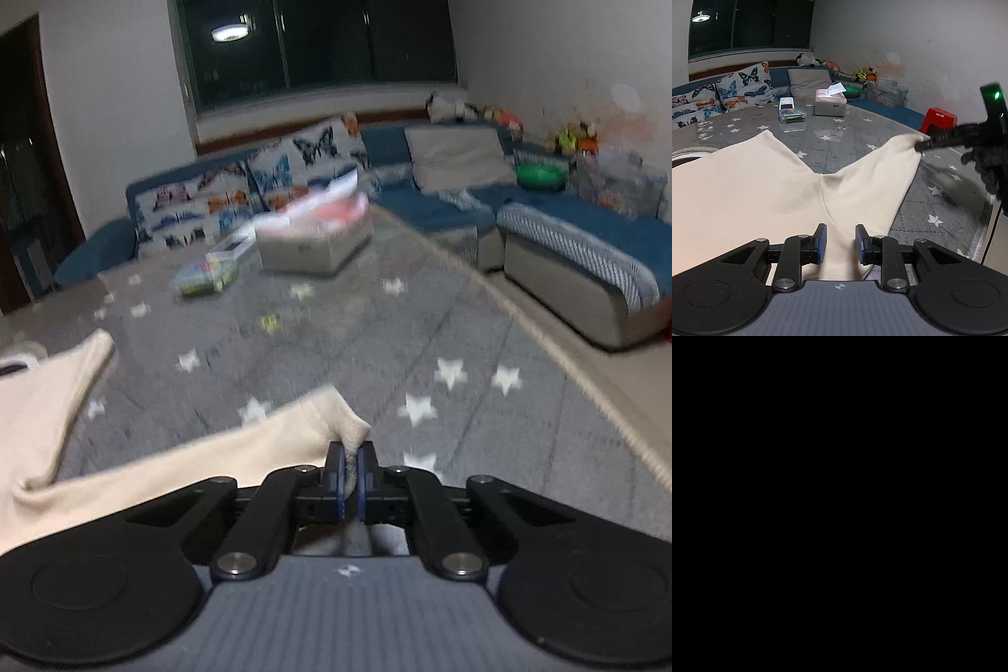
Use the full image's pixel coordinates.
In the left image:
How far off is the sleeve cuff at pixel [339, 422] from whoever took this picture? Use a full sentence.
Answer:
From where the picture was taken, the sleeve cuff at pixel [339, 422] is about 16.1 cm away.
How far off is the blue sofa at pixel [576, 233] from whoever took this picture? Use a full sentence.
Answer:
From where the picture was taken, the blue sofa at pixel [576, 233] is about 117.8 cm away.
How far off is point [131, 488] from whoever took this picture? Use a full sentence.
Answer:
From where the picture was taken, point [131, 488] is about 17.1 cm away.
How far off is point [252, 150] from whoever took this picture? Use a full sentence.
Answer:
From where the picture was taken, point [252, 150] is about 184.0 cm away.
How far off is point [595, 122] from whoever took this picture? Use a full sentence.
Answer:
From where the picture was taken, point [595, 122] is about 148.2 cm away.
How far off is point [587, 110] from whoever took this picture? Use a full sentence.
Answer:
From where the picture was taken, point [587, 110] is about 149.5 cm away.
